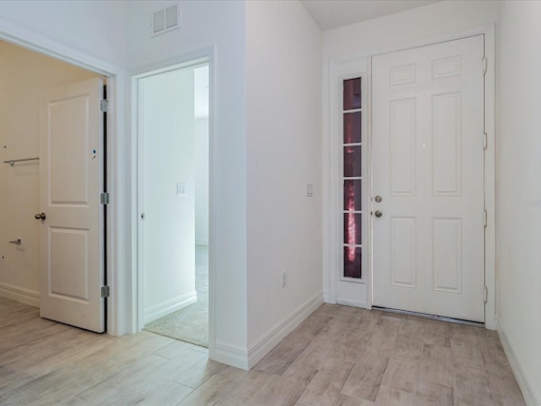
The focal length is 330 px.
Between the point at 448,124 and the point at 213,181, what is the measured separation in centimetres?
211

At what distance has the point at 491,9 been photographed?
2.78m

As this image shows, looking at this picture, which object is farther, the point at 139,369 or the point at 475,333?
the point at 475,333

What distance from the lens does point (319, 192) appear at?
3425 millimetres

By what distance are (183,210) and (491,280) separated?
9.02 ft

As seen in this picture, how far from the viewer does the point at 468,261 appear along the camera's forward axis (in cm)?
289

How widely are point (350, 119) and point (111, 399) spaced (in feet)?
9.77

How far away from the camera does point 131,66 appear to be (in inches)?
103

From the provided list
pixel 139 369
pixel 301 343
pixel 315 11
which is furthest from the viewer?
pixel 315 11

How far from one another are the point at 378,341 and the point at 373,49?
2.60 meters

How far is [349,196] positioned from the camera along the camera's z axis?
11.2ft

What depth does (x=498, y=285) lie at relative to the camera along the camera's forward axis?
270 cm

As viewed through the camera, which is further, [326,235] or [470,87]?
[326,235]

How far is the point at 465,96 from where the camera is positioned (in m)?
2.89

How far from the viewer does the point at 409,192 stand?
3.11 meters

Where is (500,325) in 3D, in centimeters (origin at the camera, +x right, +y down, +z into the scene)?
(173, 92, 259)

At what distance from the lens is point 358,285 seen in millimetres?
3321

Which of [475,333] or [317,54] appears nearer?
[475,333]

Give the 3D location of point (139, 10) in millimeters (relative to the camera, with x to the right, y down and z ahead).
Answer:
(-1025, -1499, 2578)

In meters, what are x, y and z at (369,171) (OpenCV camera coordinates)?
(0.95, -0.30, 3.26)

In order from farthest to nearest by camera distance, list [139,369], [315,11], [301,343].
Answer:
[315,11] → [301,343] → [139,369]

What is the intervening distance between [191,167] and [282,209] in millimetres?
1253

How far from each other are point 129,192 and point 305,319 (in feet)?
6.06
